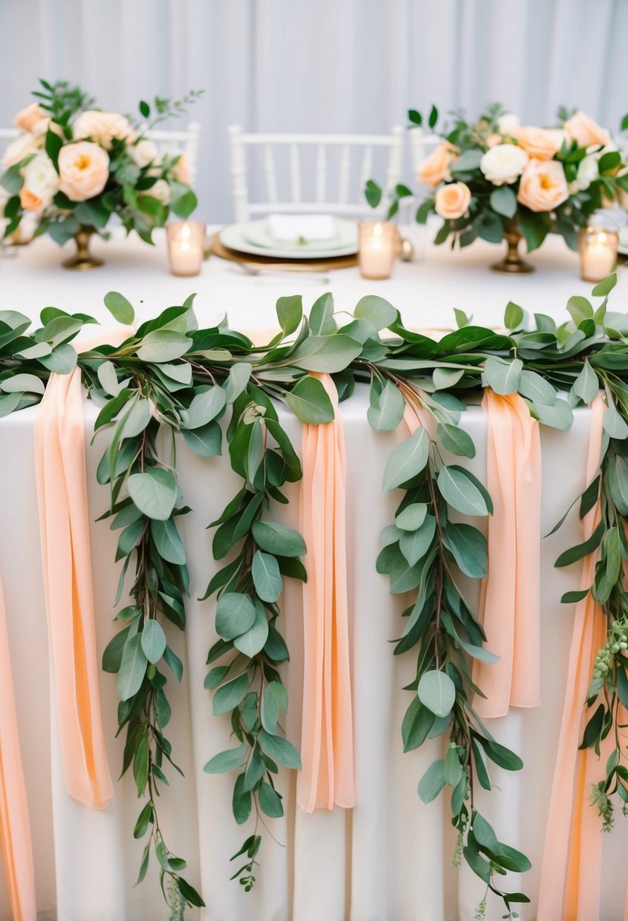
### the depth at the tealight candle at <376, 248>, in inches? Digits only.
91.1

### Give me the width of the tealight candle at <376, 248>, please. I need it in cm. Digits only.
6.8

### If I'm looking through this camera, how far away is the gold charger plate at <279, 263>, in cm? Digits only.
245.0

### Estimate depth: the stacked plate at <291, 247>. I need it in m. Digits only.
2.468

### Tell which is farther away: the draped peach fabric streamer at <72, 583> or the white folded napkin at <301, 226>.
white folded napkin

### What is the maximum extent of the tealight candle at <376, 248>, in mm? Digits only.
103

